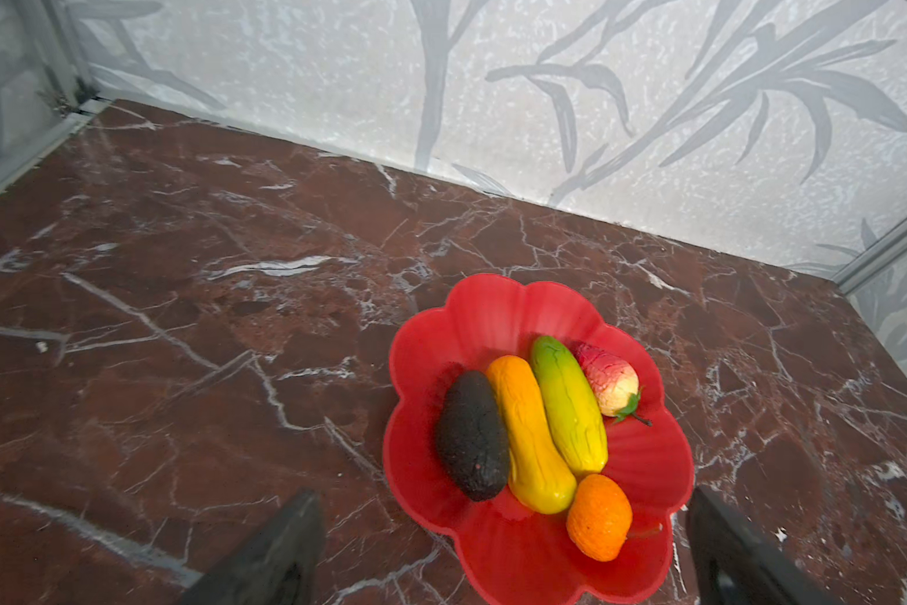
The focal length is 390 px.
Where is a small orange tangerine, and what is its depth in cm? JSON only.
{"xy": [601, 515], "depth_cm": 26.8}
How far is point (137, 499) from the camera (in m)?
0.236
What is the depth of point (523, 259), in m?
0.485
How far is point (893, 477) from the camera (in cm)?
46.3
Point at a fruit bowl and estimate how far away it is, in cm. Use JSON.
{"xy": [527, 569], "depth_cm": 26.0}
